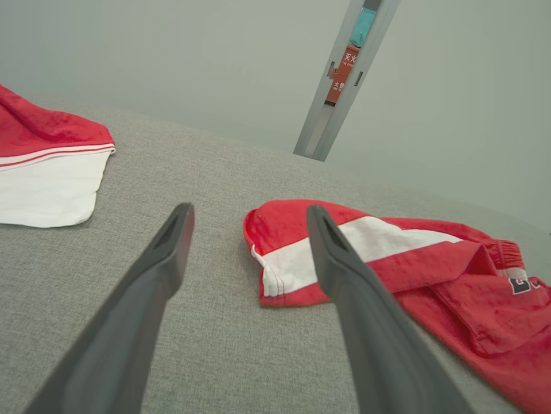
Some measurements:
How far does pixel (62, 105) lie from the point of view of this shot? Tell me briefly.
381 millimeters, roughly.
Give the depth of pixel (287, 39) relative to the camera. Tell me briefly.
About 643 millimeters.
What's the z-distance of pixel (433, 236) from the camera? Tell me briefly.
About 262 millimeters from the camera.
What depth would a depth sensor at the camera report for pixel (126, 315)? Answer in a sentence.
Pixel (126, 315) sits about 62 millimeters away.
